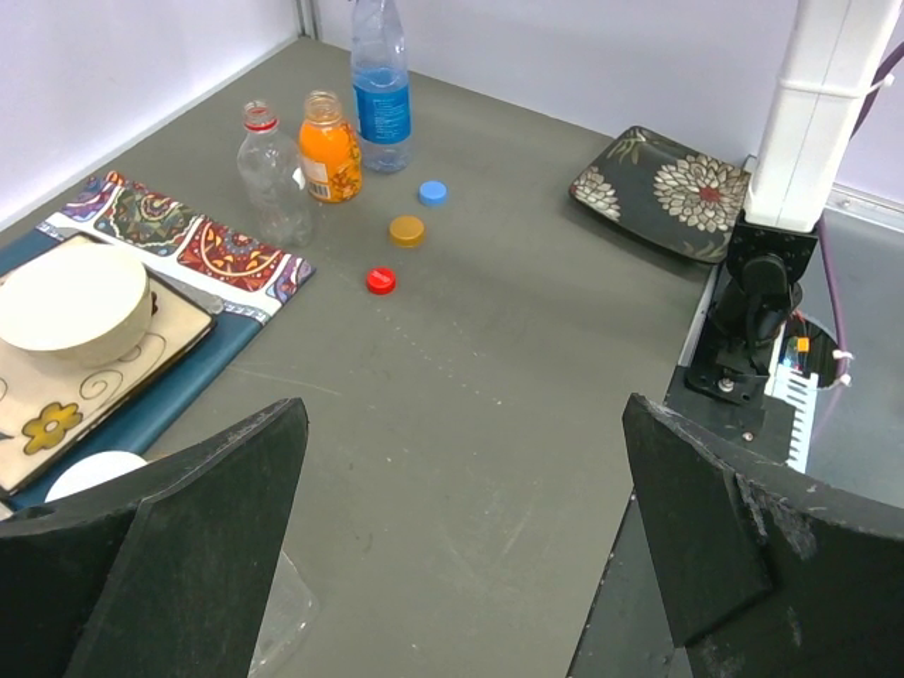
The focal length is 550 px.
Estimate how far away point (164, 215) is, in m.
0.610
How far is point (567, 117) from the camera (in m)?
0.806
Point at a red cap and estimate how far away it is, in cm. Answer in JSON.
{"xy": [382, 278], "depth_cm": 56.9}
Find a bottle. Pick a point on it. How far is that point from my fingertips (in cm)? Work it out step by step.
Where the fingertips would meet: pixel (462, 411), depth ≈ 14.9 cm
Bottle: pixel (377, 38), depth ≈ 57.5 cm
Ahead = object depth - fingertip depth = 57.5 - 14.9 = 42.6 cm
Right of the fingertips ≈ -8.6 cm
Down from the fingertips ≈ -33.5 cm
Total distance = √(ahead² + right² + down²) = √(42.6² + (-8.6)² + (-33.5)²) = 54.9 cm
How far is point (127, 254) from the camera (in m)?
0.483
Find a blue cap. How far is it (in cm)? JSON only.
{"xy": [434, 191], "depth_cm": 66.1}
